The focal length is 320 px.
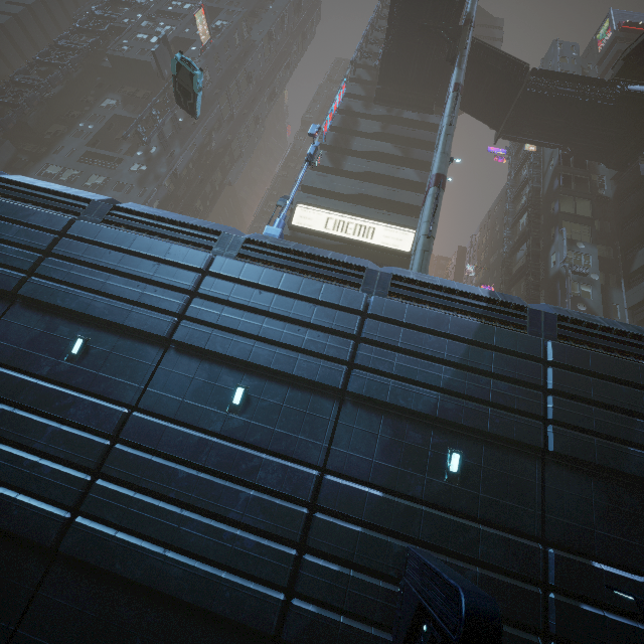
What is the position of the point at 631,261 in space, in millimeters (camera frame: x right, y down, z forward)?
(25285, -4975, 26312)

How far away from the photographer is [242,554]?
8.09 metres

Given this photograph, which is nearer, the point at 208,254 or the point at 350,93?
the point at 208,254

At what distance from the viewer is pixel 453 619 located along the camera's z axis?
5.09 metres

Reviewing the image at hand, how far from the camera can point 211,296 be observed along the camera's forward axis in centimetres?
1130

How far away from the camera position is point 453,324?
35.7 feet

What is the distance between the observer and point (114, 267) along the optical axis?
11.8 m

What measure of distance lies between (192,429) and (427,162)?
31927 millimetres

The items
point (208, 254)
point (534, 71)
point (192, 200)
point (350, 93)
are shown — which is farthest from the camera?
point (192, 200)

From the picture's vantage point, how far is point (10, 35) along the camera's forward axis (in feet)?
158

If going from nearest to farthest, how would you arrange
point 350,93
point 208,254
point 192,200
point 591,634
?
point 591,634 → point 208,254 → point 350,93 → point 192,200

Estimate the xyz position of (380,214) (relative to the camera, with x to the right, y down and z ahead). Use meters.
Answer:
(5.17, -9.41, 28.27)

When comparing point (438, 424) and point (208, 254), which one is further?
point (208, 254)

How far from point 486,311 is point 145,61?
48.1m

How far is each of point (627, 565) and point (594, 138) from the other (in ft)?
111

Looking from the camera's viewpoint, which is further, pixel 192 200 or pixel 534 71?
pixel 192 200

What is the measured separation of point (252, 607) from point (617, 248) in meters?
36.2

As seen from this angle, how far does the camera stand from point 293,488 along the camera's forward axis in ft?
28.7

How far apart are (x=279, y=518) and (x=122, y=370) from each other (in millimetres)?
6664

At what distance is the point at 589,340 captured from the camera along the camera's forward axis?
11141mm

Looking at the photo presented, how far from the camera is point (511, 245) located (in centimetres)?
3388

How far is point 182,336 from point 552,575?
12123 mm

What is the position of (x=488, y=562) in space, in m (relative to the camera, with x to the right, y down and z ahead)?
(4.17, 6.03, 8.06)
